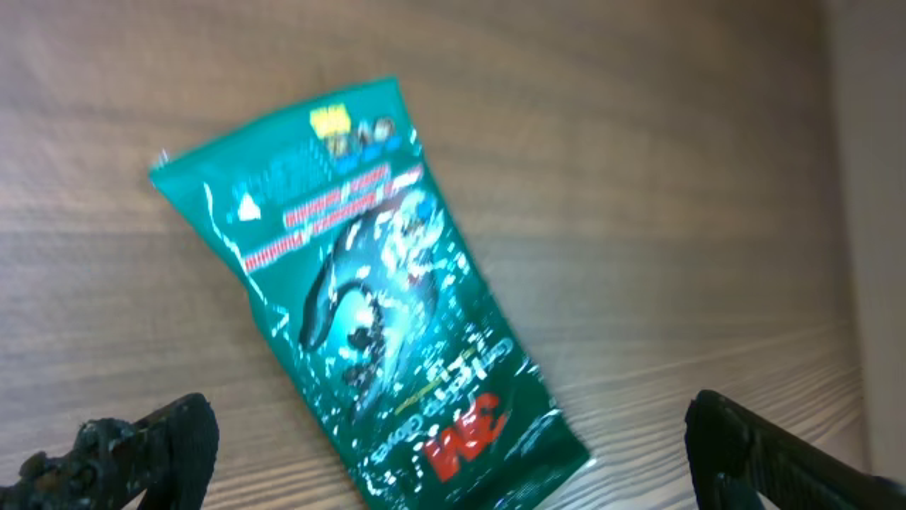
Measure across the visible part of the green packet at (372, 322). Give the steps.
Real size ≈ 13.2 cm
Edge pixels: (284, 368), (475, 269)
Size in the image = √((475 − 284)² + (368 − 269)²) = 215 px
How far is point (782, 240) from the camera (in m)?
0.564
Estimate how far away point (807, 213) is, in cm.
61.1
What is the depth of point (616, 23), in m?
0.428
